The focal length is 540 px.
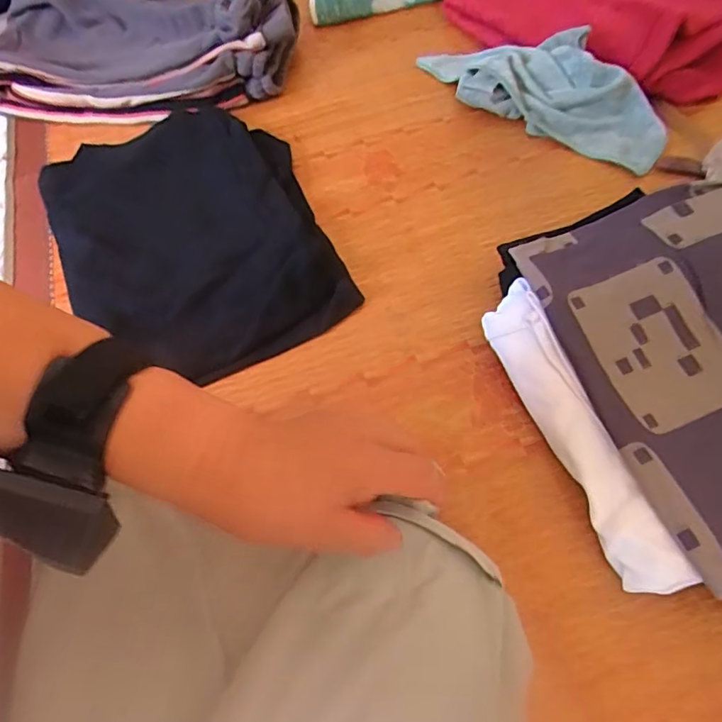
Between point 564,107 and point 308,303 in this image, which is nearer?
point 308,303

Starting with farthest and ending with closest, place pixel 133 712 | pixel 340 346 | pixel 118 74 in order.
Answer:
1. pixel 118 74
2. pixel 340 346
3. pixel 133 712

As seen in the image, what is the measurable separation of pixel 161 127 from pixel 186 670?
1.926ft

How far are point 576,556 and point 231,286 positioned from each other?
0.368 m

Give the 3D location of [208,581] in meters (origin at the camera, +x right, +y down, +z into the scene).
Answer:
(-0.093, 0.134, 0.326)

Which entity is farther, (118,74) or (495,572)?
(118,74)

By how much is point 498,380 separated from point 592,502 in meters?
0.122

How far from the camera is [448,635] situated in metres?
0.317

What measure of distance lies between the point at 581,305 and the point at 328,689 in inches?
12.14

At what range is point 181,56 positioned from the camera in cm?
66.3

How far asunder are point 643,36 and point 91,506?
2.231ft

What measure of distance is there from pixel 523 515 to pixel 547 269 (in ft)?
0.623

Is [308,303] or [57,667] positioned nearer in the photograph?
[57,667]

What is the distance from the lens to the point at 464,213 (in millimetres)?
545

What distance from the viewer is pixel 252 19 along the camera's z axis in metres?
0.634

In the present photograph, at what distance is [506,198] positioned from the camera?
542 mm

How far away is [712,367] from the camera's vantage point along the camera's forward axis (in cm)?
39.6

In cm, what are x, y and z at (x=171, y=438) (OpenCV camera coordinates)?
(-8.5, 3.5, 24.1)

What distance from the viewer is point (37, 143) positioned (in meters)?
0.713

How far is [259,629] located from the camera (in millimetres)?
310

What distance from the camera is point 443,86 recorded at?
634 mm

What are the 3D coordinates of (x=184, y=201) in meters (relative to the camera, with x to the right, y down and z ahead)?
(-0.188, -0.169, 0.570)

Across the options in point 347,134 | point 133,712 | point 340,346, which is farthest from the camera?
point 347,134
